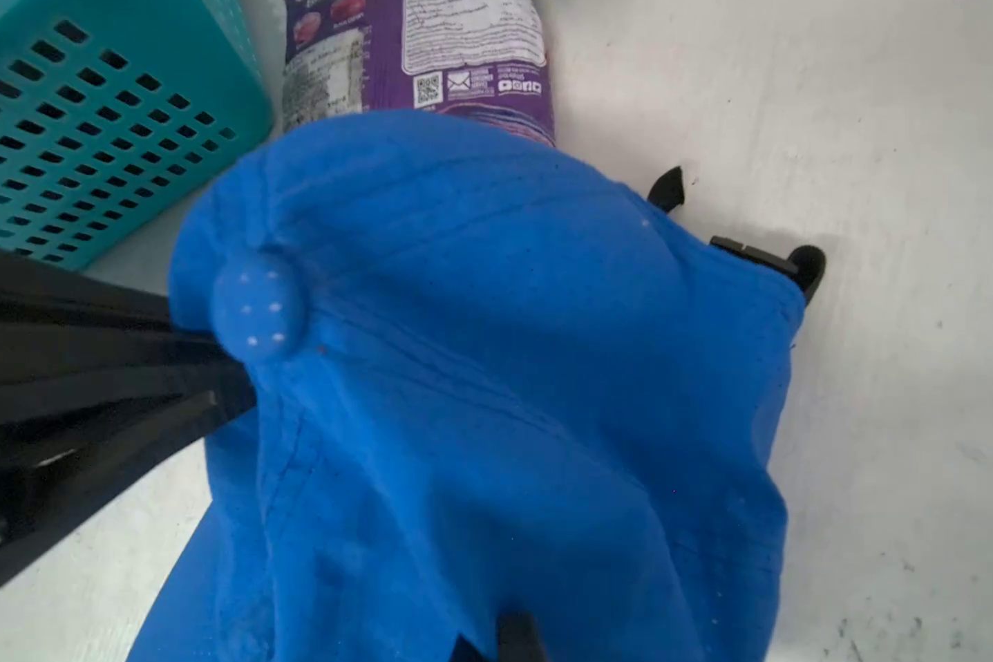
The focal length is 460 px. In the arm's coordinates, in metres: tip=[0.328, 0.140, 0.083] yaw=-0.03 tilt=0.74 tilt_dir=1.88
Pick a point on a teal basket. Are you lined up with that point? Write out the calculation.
Teal basket: at (58, 119)
Where the gripper would land if lowered straight down: (526, 562)
Gap right in the picture ≈ -0.154 m
Gap up in the picture ≈ 0.145 m
Picture right, in the arm's axes = (cos(yaw), sin(yaw)) = (cos(-0.03), sin(-0.03)) = (1.000, -0.030)
Picture up, in the arm's axes = (-sin(yaw), cos(yaw)) = (0.030, 1.000)
Move = gap right × picture right + gap up × picture up = -0.154 × (1.000, -0.030) + 0.145 × (0.030, 1.000) = (-0.150, 0.150) m
New position = tip + move = (0.328, 0.140) + (-0.150, 0.150) = (0.178, 0.290) m
Length of the move = √((-0.150)² + 0.150²) = 0.212 m
Lined up (within 0.02 m)? 0.212 ≥ 0.02, so no
